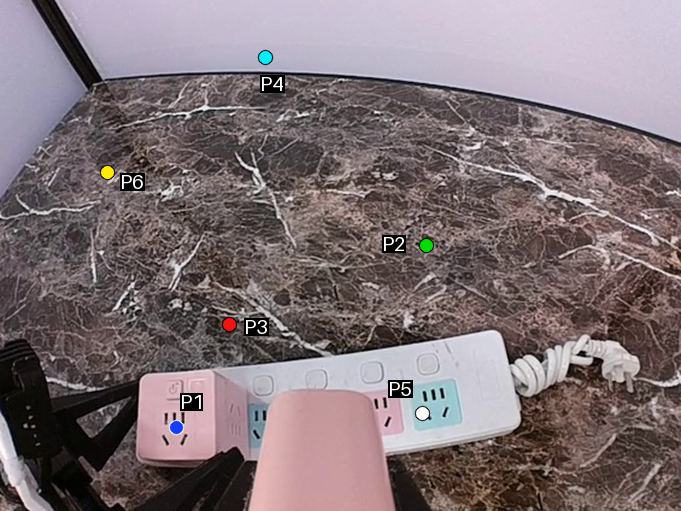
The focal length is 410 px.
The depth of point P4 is 58.4 centimeters.
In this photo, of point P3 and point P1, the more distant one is point P3.
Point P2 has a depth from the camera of 38.3 centimeters.
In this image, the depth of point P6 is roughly 52.0 centimeters.
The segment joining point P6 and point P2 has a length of 44.8 centimeters.
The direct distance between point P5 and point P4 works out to 54.9 centimeters.
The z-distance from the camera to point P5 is 27.4 centimeters.
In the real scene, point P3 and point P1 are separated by 14.3 centimeters, point to point.
